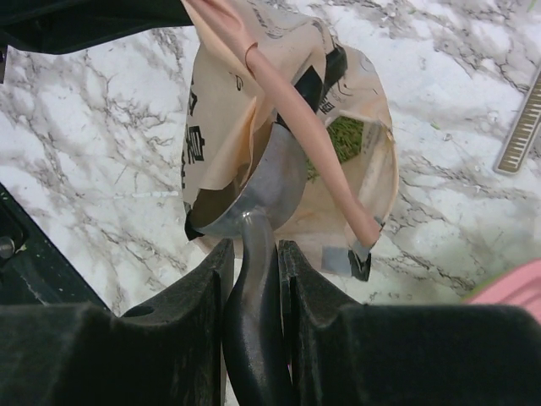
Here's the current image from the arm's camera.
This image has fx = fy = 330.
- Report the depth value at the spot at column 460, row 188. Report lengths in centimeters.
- About 32.7 centimeters.
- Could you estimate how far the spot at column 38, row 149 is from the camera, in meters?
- About 0.440 meters.
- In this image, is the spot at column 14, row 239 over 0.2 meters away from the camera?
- Yes.
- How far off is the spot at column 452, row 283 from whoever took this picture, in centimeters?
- About 32.9 centimeters.
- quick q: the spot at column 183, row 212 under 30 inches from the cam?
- Yes.
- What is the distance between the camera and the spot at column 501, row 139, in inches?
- About 12.5 inches.
